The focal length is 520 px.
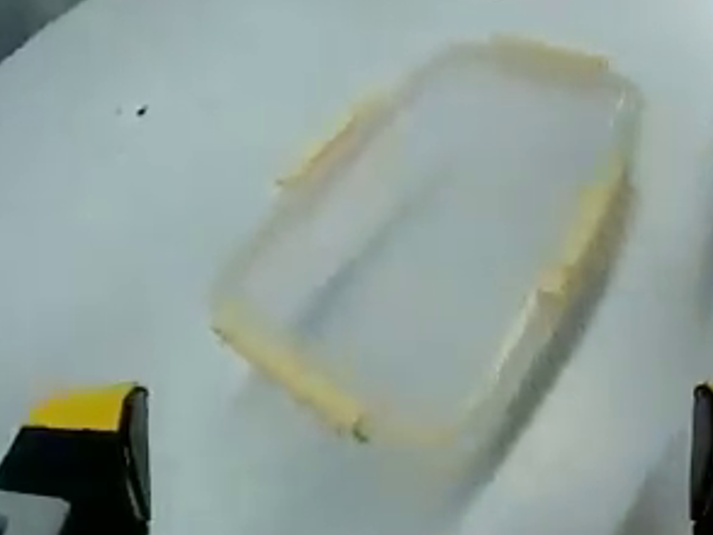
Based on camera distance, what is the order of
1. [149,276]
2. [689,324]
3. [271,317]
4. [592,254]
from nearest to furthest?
[689,324], [592,254], [271,317], [149,276]

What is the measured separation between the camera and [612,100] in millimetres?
269

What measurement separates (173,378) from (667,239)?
25.0 cm

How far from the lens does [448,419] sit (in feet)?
0.654

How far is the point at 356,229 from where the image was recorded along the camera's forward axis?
0.272 m

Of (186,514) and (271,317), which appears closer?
(186,514)

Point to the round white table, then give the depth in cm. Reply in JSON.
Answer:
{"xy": [45, 268], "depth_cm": 34.3}

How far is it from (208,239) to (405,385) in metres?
0.155

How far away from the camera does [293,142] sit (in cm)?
33.5

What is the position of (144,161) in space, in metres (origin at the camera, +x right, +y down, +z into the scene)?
(-0.170, -0.075, 0.380)

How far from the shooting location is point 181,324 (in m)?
0.272

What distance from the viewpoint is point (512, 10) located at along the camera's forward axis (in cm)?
35.7

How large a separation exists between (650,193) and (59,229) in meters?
0.410

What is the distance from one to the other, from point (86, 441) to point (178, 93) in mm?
409

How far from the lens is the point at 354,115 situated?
1.084ft

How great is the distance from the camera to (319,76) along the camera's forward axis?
37.6 centimetres

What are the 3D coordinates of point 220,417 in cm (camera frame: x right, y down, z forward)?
(-6.5, 7.2, 23.2)

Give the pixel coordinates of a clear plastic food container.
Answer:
(434,232)

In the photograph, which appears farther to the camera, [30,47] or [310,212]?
[30,47]
